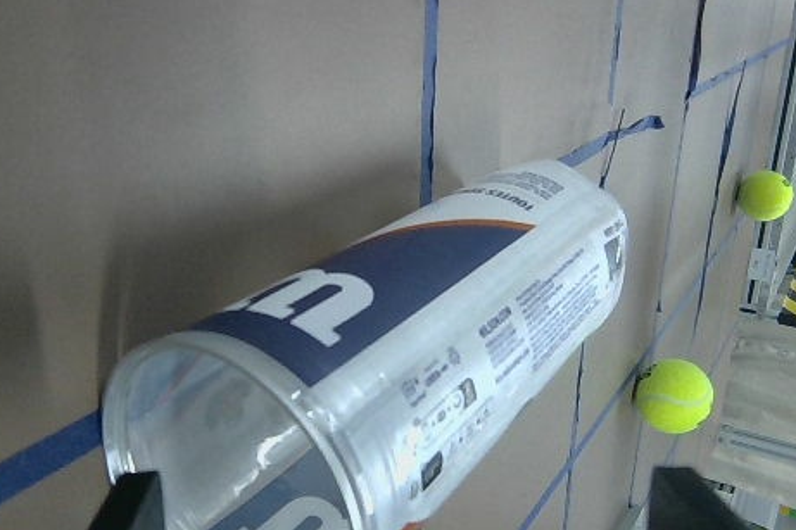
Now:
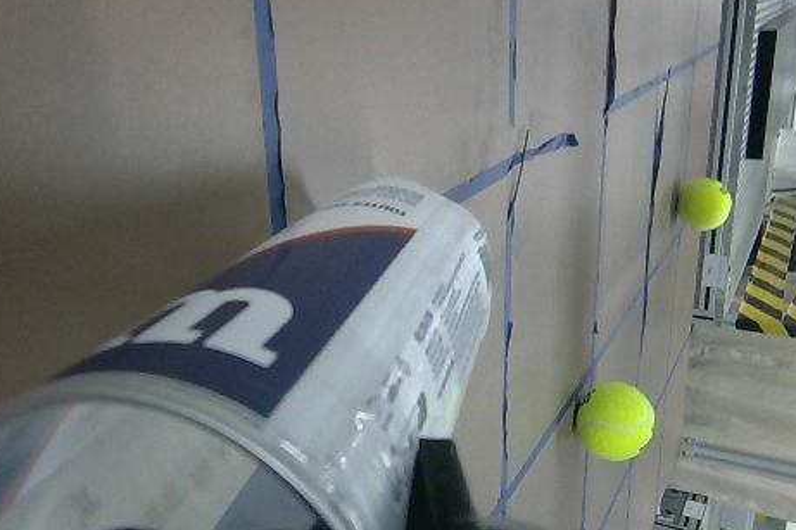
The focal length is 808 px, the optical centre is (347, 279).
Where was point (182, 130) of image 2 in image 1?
[367, 87]
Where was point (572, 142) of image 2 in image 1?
[657, 124]
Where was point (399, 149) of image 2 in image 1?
[521, 119]
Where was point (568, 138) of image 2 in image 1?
[655, 121]
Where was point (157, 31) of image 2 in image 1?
out of view
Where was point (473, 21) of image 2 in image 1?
[589, 3]
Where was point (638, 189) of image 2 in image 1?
[706, 175]
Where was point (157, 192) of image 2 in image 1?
[345, 141]
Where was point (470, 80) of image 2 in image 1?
[581, 58]
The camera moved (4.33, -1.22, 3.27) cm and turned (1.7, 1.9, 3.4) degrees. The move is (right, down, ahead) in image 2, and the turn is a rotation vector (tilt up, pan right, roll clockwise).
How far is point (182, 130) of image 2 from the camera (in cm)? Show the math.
In image 1: (367, 87)
Lens distortion: small
With the camera's turn undone = (367, 87) rotated by (-1.7, -1.9, -3.4) degrees = (330, 112)
Disparity in x = 330 - 182 = 148 px
Pixels from centre = 330 - 347 = -17 px
Depth = (focal length × move right - pixels from centre × move ahead) / disparity = (808 × 4.33 - (-17) × 3.27) / 148 = (3498.64 - (-55.59)) / 148 = 3554.23 / 148 = 24.0 cm
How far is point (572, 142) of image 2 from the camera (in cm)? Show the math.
In image 1: (657, 124)
Lens distortion: small
With the camera's turn undone = (657, 124) rotated by (-1.7, -1.9, -3.4) degrees = (616, 133)
Disparity in x = 616 - 572 = 44 px
Pixels from centre = 616 - 347 = 269 px
Depth = (focal length × move right - pixels from centre × move ahead) / disparity = (808 × 4.33 - 269 × 3.27) / 44 = (3498.64 - 879.63) / 44 = 2619.01 / 44 = 59.5 cm
